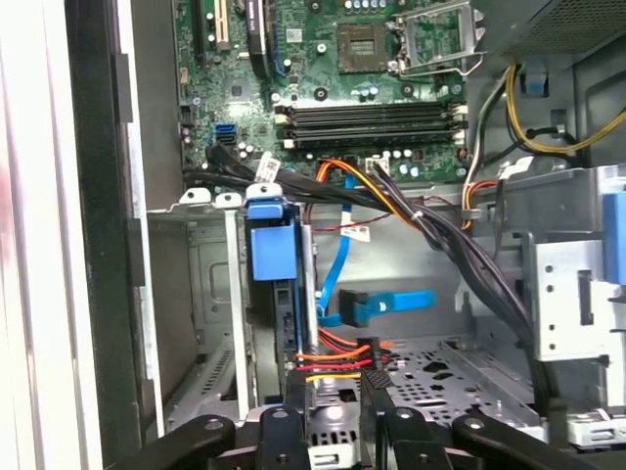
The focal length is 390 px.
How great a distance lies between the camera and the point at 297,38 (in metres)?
0.329

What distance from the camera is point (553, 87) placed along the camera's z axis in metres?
0.348

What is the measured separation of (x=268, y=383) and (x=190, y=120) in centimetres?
22.5

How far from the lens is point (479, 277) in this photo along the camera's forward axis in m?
0.237

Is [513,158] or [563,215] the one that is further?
[513,158]

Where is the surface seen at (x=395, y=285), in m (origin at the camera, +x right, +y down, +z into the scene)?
(0.078, 0.042, 0.356)

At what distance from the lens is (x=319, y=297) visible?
0.277 m

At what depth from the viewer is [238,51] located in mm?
327

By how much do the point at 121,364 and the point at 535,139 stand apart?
0.366 m

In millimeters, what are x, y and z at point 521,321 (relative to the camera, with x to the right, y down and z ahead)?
(125, 48, 227)

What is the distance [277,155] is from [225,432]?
0.257 metres

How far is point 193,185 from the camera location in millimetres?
319

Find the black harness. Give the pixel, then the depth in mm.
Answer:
(469, 265), 243 mm

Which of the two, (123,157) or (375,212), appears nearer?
(123,157)

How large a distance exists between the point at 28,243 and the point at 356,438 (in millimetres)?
331

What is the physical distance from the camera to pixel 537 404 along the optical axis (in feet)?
0.721

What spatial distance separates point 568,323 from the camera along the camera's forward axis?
0.197 m

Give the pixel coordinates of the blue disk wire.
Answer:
(386,303)

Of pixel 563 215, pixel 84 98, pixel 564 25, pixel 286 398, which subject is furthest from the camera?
pixel 564 25
